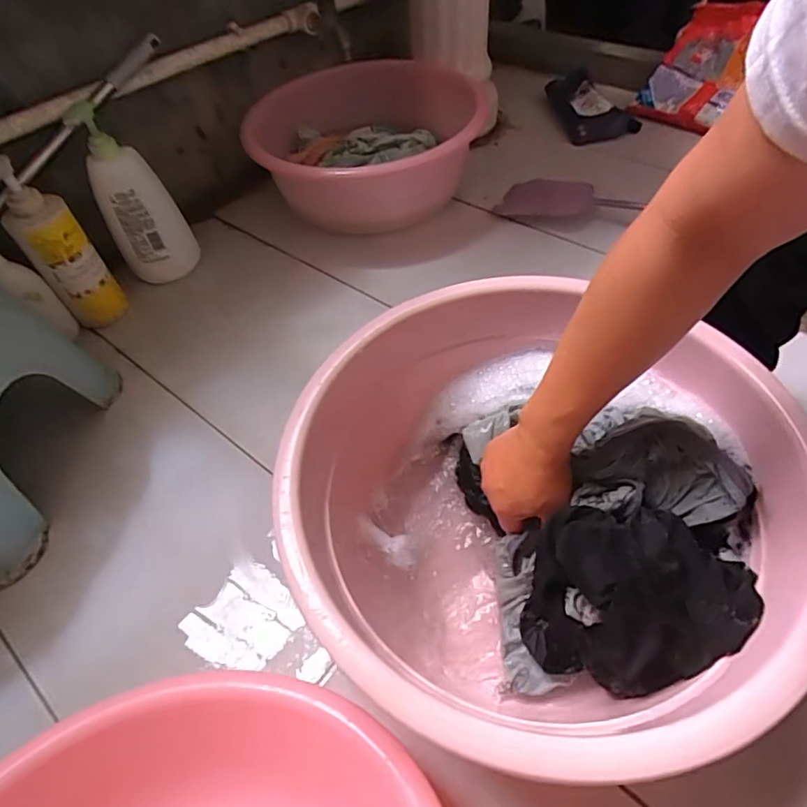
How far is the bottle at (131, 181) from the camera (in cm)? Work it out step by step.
Edges: (79, 103), (177, 280)
Physical size ≈ 30.3 cm
Size in the image = √((177 − 79)² + (280 − 103)²) = 202 px
Focal length ≈ 540 px
Depth = focal length × physical size / size in the image = 540 × 30.3 / 202 = 81.0 cm
